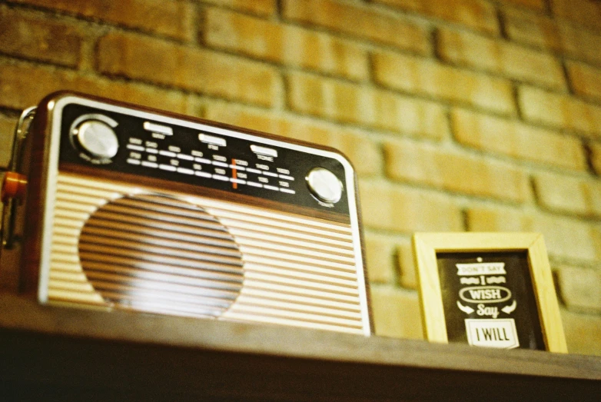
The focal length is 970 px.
<question>What is the longest dimension of the black dial panel @ x=205, y=159, in cm? Round it.</question>
<answer>23 cm</answer>
<question>How far from the brick @ x=187, y=68 is the black dial panel @ x=205, y=159, in cm? Round it.</question>
<answer>32 cm</answer>
<question>Held next to each other, which is bigger, the brick @ x=187, y=68 or the round speaker grille @ x=161, y=256?</question>
<answer>The brick</answer>
